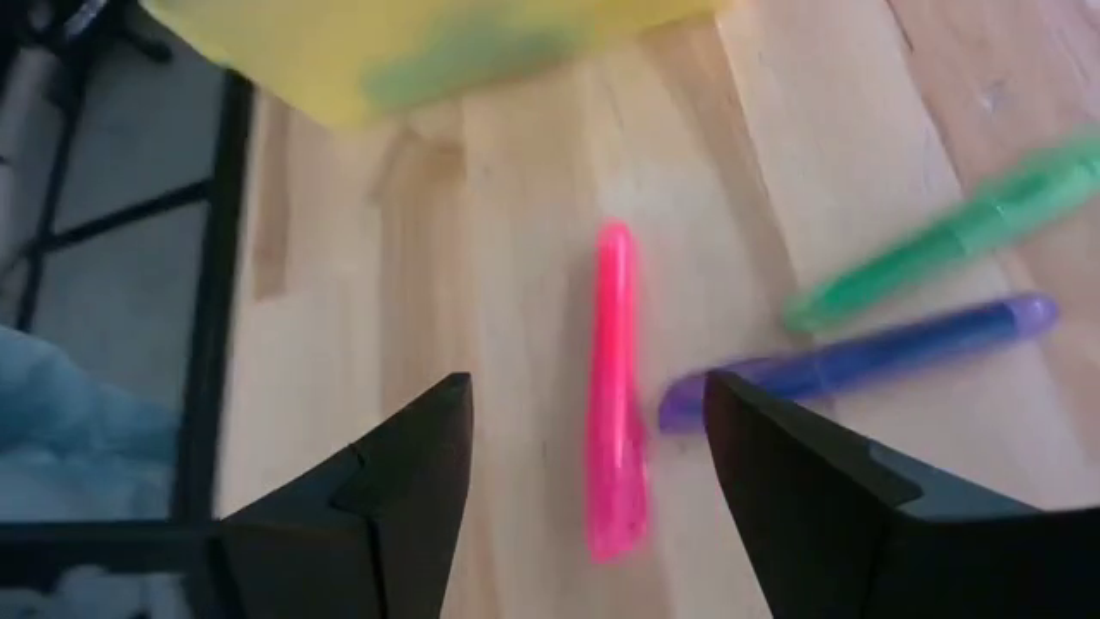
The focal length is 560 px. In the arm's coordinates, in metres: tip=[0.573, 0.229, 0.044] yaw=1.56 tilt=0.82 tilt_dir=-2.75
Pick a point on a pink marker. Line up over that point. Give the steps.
Pink marker: pixel (614, 387)
Spot straight below the gripper: (648, 434)
Gap right in the picture ≈ -0.007 m
Gap up in the picture ≈ 0.011 m
Picture right, in the arm's axes = (cos(yaw), sin(yaw)) = (cos(1.56), sin(1.56)) = (0.011, 1.000)
Picture up, in the arm's axes = (-sin(yaw), cos(yaw)) = (-1.000, 0.011)
Move = gap right × picture right + gap up × picture up = -0.007 × (0.011, 1.000) + 0.011 × (-1.000, 0.011) = (-0.011, -0.007) m
Goal = tip + move = (0.573, 0.229) + (-0.011, -0.007) = (0.562, 0.222) m
Distance to move = √((-0.011)² + (-0.007)²) = 0.013 m
Lined up to begin with (within 0.02 m)? 0.013 < 0.02, so yes
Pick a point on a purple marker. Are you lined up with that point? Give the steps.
Purple marker: pixel (860, 358)
Spot straight below the gripper: (648, 434)
Gap right in the picture ≈ 0.051 m
Gap up in the picture ≈ 0.015 m
Picture right, in the arm's axes = (cos(yaw), sin(yaw)) = (cos(1.56), sin(1.56)) = (0.011, 1.000)
Picture up, in the arm's axes = (-sin(yaw), cos(yaw)) = (-1.000, 0.011)
Move = gap right × picture right + gap up × picture up = 0.051 × (0.011, 1.000) + 0.015 × (-1.000, 0.011) = (-0.014, 0.051) m
Goal = tip + move = (0.573, 0.229) + (-0.014, 0.051) = (0.559, 0.280) m
Distance to move = √((-0.014)² + 0.051²) = 0.053 m
Lined up (within 0.02 m)? 0.053 ≥ 0.02, so no
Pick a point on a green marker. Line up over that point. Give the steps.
Green marker: pixel (946, 232)
Spot straight below the gripper: (648, 434)
Gap right in the picture ≈ 0.076 m
Gap up in the picture ≈ 0.043 m
Picture right, in the arm's axes = (cos(yaw), sin(yaw)) = (cos(1.56), sin(1.56)) = (0.011, 1.000)
Picture up, in the arm's axes = (-sin(yaw), cos(yaw)) = (-1.000, 0.011)
Move = gap right × picture right + gap up × picture up = 0.076 × (0.011, 1.000) + 0.043 × (-1.000, 0.011) = (-0.042, 0.076) m
Goal = tip + move = (0.573, 0.229) + (-0.042, 0.076) = (0.531, 0.305) m
Distance to move = √((-0.042)² + 0.076²) = 0.087 m
Lined up to begin with (within 0.02 m)? 0.087 ≥ 0.02, so no
